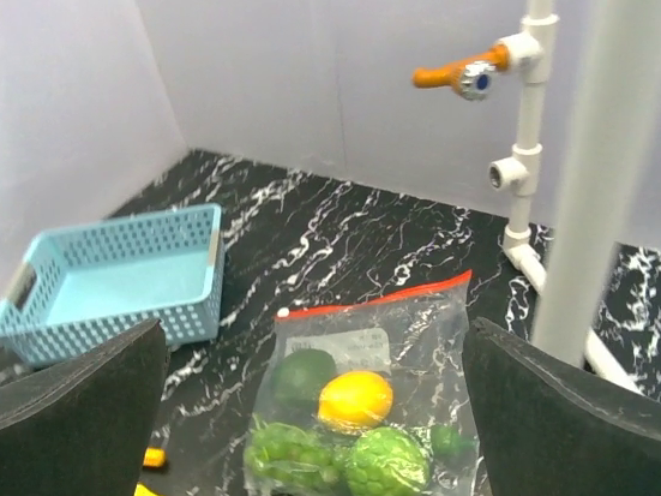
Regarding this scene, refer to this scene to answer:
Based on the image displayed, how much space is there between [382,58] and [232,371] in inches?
19.31

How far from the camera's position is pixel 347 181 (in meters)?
0.943

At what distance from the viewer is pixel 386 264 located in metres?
0.766

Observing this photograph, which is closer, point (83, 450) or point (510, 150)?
point (83, 450)

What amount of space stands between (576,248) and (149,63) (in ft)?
3.191

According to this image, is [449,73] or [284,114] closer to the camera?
[449,73]

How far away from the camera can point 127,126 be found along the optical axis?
39.00 inches

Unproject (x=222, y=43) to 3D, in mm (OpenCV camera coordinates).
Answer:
(-188, -353, 905)

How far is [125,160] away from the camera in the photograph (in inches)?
39.61

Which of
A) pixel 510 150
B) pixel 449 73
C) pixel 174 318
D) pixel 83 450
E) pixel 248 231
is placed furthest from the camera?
pixel 248 231

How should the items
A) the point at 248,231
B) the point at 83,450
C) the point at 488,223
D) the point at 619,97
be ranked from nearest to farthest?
the point at 83,450 < the point at 619,97 < the point at 488,223 < the point at 248,231

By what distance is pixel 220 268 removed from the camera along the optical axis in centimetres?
73.5

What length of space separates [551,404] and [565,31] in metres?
0.644

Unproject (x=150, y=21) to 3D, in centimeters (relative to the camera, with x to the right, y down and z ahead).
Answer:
(-33.2, -41.7, 95.6)

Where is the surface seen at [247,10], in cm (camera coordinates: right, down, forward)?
(-13.3, -38.0, 83.7)

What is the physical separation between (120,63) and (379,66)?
0.491 m

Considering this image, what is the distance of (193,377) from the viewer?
0.653 meters

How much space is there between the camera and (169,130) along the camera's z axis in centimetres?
108.4

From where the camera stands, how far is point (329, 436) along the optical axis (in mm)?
520

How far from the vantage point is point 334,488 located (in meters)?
0.478

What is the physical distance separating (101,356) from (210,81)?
0.944 meters

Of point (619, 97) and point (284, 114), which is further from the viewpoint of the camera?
point (284, 114)

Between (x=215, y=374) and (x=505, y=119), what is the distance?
52.0 cm
